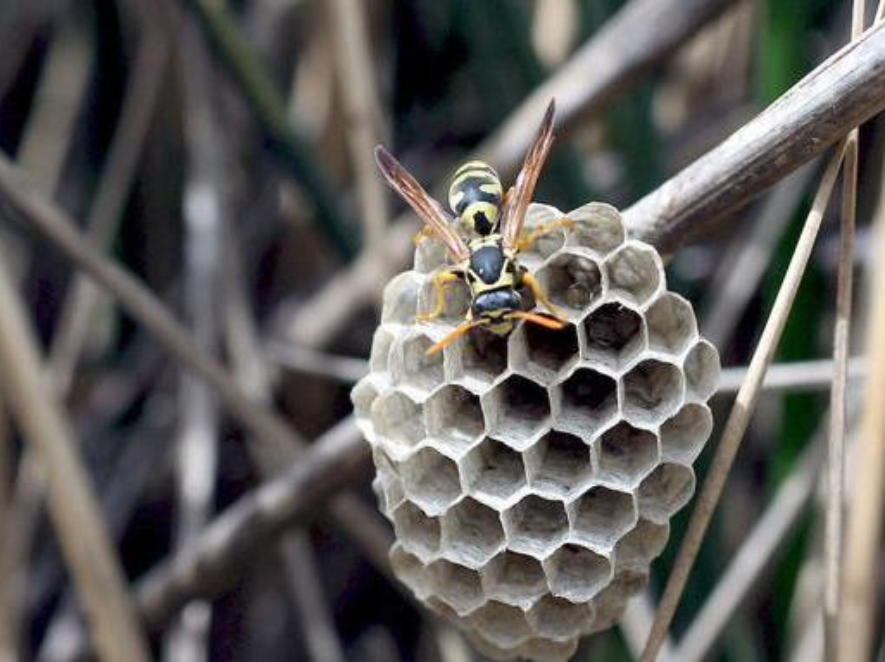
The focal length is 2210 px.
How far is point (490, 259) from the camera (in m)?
0.168
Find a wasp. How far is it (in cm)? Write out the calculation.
Pixel: (485, 238)
Edges: (471, 161), (499, 333)
Size in the image = √((499 - 471)² + (333 - 161)²) = 174 px
Physical size ≈ 1.4 cm
Depth = focal length × physical size / size in the image = 2210 × 1.4 / 174 = 17.8 cm
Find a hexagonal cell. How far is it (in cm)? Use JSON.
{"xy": [587, 402], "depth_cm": 17.2}
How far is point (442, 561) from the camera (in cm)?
17.1
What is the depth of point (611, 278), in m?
0.169
